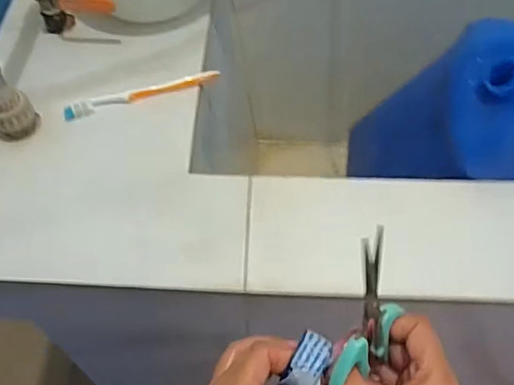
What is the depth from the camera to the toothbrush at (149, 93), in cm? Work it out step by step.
Edge pixels: (63, 114), (219, 72)
Physical size across the view ≈ 18.1 cm
Size in the image = sqrt((219 - 63)^2 + (114 - 72)^2) = 162 px
Focal length ≈ 530 px
Distance = focal length * physical size / size in the image = 530 * 18.1 / 162 = 59.2 cm
